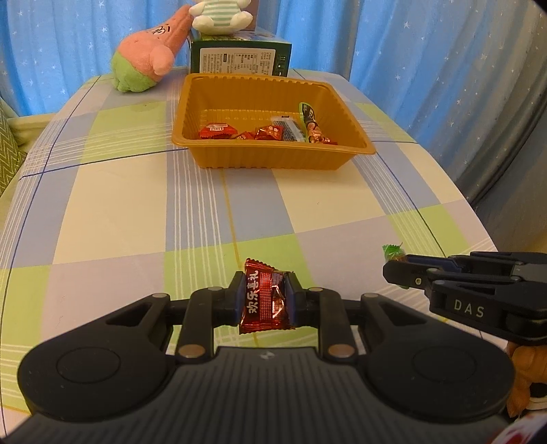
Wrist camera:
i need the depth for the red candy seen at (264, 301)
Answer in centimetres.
About 14.2 cm
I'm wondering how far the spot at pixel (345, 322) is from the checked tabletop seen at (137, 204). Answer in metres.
About 0.285 m
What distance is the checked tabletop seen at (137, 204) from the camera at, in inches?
About 11.3 in
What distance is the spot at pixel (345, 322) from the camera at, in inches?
About 2.9 in
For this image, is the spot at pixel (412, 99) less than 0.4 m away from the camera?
No
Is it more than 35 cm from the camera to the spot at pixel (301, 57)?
Yes
